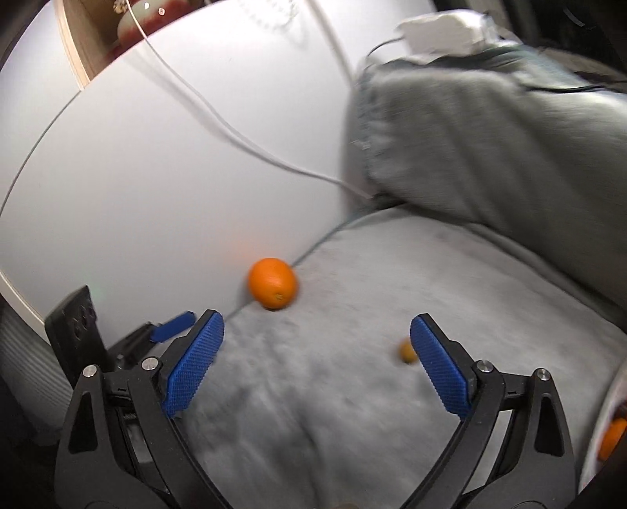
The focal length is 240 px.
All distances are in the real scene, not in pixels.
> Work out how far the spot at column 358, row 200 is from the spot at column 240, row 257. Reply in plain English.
They're about 20.3 cm apart.
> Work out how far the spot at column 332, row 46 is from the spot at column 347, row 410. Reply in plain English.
They're about 43.9 cm apart.
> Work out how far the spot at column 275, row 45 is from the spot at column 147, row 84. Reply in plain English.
They're about 16.4 cm apart.
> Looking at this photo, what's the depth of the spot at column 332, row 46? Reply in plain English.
Approximately 25.2 cm.
